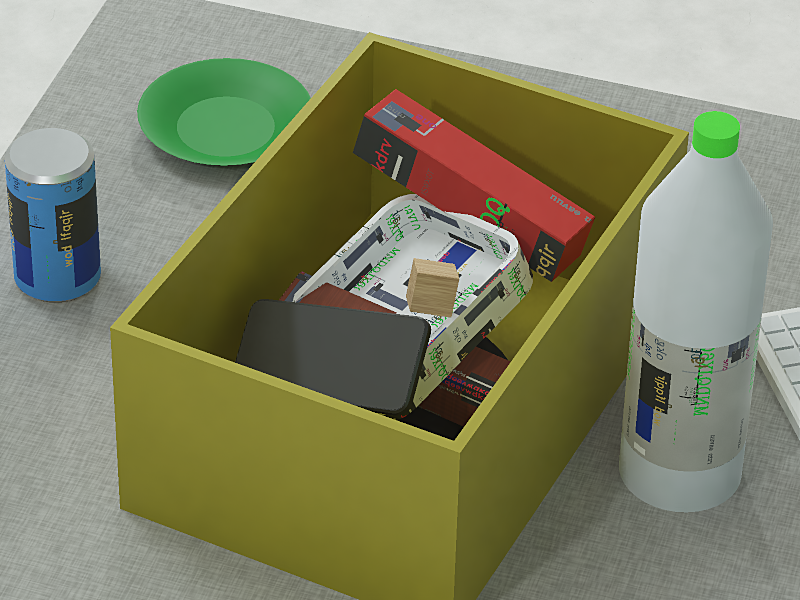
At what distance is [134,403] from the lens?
2.140 meters

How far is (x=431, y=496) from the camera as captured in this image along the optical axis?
205.7cm

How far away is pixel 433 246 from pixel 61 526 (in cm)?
33.9

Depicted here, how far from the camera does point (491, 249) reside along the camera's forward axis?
2254mm

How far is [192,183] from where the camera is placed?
8.181ft

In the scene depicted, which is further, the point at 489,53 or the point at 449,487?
the point at 489,53

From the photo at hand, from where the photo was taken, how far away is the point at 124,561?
2.177 metres

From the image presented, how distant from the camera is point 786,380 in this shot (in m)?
2.310

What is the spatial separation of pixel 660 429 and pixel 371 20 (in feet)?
6.190

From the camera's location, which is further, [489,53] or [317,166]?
[489,53]

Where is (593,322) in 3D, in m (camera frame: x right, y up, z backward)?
(0.136, -0.016, -2.206)

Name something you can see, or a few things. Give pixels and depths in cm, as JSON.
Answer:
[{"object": "bottle", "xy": [695, 326], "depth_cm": 211.0}, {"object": "cube", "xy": [432, 287], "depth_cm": 217.5}]

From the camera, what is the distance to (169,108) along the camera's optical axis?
2.551 metres

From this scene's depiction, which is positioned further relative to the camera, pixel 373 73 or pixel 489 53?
pixel 489 53

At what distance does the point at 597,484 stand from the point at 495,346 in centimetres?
13.9

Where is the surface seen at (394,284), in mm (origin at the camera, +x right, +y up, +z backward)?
(-4, 11, -2276)

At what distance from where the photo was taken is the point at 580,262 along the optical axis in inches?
94.19

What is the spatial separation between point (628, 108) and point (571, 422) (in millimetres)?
426
